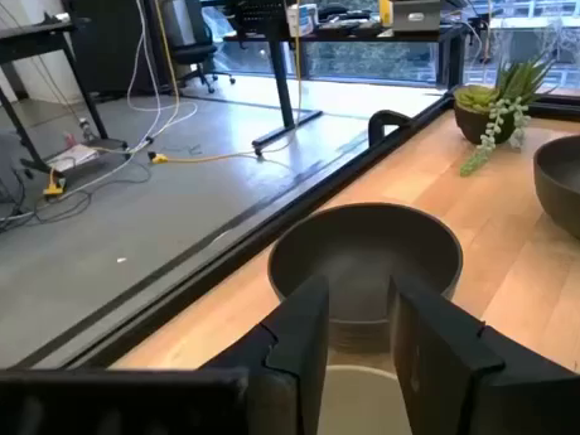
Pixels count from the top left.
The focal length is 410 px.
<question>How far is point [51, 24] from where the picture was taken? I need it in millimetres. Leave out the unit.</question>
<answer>2701</answer>
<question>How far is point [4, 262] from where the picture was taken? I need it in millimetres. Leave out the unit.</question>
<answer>2217</answer>
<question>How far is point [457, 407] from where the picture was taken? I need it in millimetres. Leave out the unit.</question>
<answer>62</answer>
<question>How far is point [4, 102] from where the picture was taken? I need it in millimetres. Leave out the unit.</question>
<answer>2899</answer>
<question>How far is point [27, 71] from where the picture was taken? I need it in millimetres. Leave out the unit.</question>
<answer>4114</answer>
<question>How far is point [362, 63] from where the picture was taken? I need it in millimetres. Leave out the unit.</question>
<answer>3534</answer>
